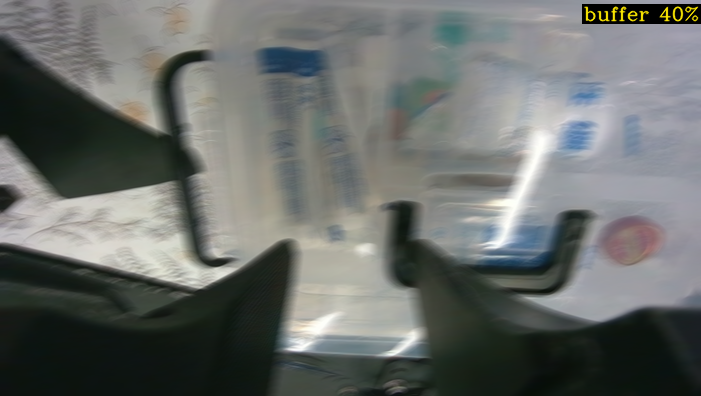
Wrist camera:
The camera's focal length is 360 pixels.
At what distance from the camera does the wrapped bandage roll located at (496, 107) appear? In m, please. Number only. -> 0.128
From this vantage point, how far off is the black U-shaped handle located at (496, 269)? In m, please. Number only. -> 0.155
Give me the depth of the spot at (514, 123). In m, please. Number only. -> 0.130
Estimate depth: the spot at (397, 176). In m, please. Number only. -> 0.148
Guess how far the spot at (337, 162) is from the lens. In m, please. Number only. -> 0.148
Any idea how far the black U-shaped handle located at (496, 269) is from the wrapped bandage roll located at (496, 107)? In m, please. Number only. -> 0.070
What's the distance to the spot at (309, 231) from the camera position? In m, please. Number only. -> 0.163
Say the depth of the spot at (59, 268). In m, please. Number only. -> 0.329
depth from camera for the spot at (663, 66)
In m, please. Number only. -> 0.242
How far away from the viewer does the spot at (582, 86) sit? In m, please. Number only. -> 0.125
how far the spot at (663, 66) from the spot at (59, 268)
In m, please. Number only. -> 0.518
